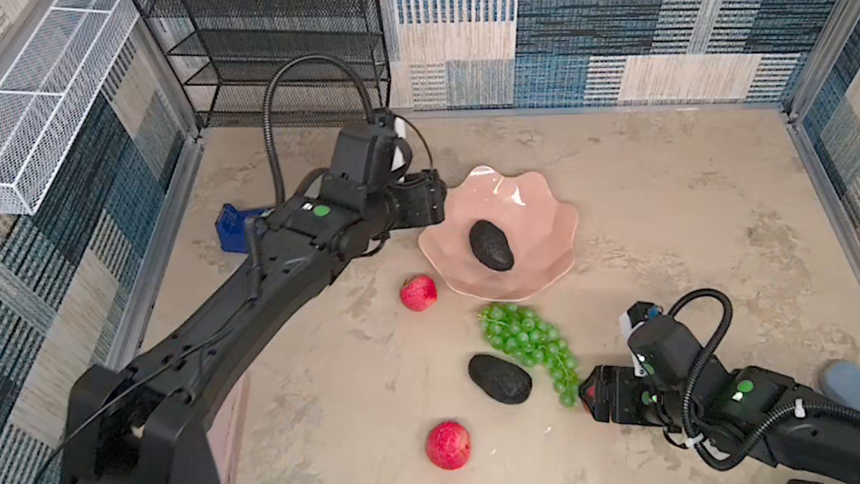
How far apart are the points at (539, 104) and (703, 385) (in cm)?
72.1
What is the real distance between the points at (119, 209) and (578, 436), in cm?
79.2
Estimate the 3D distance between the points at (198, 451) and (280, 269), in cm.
15.3
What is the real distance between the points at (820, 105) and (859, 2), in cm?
21.1
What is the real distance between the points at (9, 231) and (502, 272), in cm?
65.6
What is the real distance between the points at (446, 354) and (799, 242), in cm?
60.6
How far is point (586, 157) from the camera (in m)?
1.178
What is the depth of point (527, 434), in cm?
85.8
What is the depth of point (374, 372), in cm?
91.9
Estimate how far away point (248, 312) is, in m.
0.502
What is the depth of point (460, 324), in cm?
95.2
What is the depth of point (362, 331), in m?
0.949
